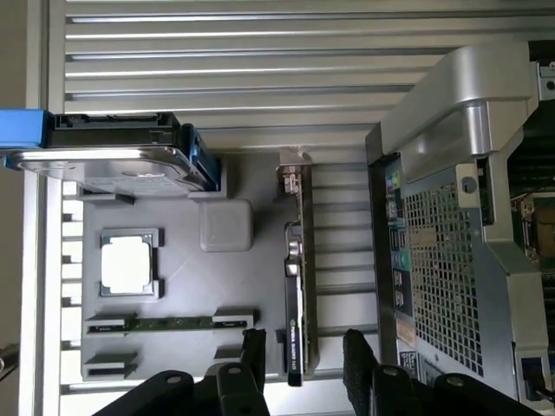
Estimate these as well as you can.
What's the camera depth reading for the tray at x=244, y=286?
The tray at x=244, y=286 sits about 32.2 centimeters away.

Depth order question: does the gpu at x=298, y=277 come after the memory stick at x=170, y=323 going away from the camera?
No.

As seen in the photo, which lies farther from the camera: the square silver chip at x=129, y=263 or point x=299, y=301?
My answer is the square silver chip at x=129, y=263.

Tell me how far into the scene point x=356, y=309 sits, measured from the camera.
I'd estimate 32.8 centimeters.

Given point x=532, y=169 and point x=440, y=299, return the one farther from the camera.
Point x=532, y=169 is farther.

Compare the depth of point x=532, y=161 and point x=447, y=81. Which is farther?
point x=532, y=161

